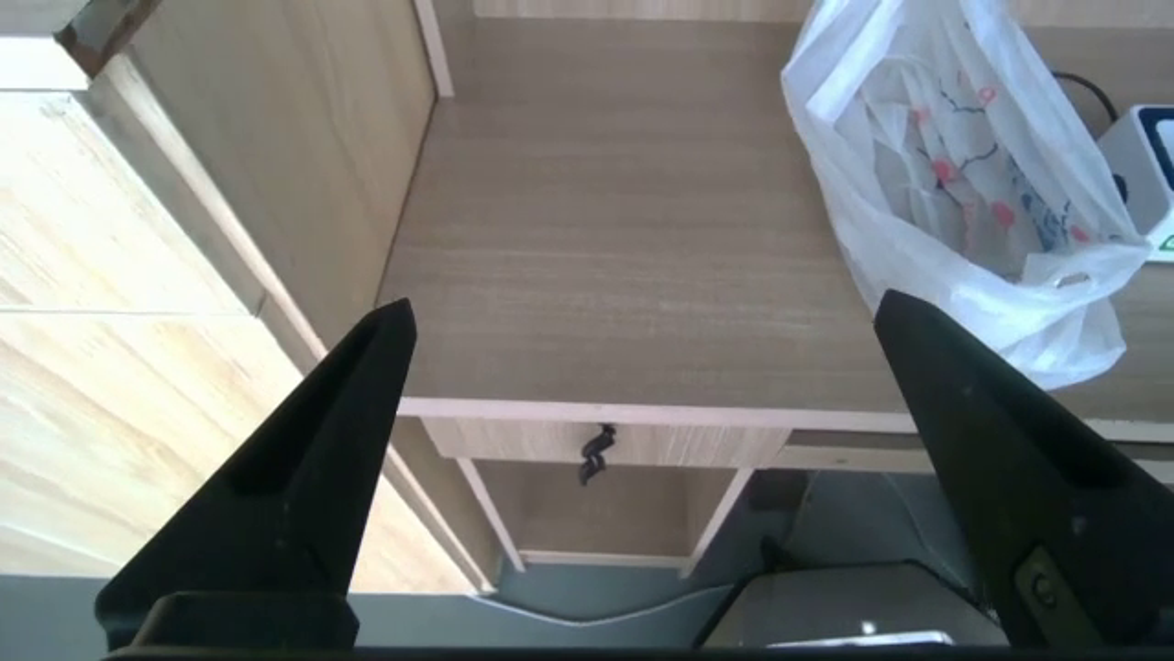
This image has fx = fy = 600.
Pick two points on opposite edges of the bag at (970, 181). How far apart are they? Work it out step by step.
Actual size ~ 17.9 cm
Edges: (842, 248), (1081, 124)
Size in the image = sqrt((1081 - 842)**2 + (248 - 124)**2) = 269 px
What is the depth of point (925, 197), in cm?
49.4
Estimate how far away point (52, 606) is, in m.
1.03
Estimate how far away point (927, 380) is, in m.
0.11
